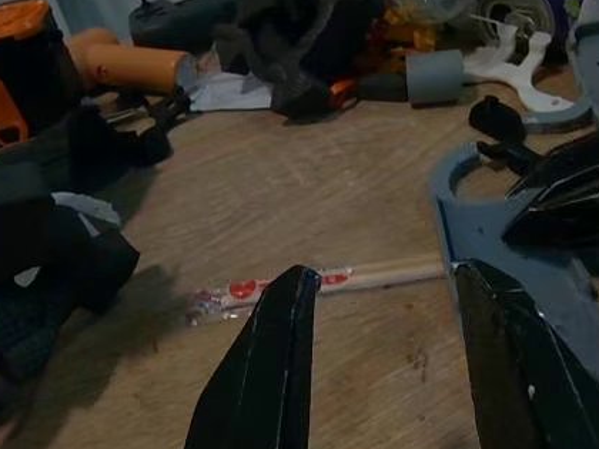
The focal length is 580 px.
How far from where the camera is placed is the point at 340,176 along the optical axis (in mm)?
292

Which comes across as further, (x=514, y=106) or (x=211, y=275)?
(x=514, y=106)

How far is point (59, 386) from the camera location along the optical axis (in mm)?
227

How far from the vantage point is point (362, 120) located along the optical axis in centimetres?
33.0

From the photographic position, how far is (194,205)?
29.8 cm

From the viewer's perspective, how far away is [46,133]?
0.284m

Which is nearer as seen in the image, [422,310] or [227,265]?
[422,310]

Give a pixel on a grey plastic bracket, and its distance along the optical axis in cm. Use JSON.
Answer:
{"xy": [535, 275], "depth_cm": 21.1}

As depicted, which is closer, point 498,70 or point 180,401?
point 180,401

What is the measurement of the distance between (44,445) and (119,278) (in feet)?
0.215

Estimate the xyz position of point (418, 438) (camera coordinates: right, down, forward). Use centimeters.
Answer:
(3.7, 6.5, 18.0)

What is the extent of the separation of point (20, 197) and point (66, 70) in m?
0.206

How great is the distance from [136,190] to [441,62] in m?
0.182

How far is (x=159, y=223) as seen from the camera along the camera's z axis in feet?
0.961

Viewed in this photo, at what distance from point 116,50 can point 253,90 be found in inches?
4.43

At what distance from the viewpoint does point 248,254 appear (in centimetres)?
26.1

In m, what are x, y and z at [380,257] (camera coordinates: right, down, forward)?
(0.034, 0.013, 0.243)

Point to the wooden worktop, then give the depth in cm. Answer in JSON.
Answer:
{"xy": [280, 203], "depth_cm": 28.6}

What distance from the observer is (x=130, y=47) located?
413 mm
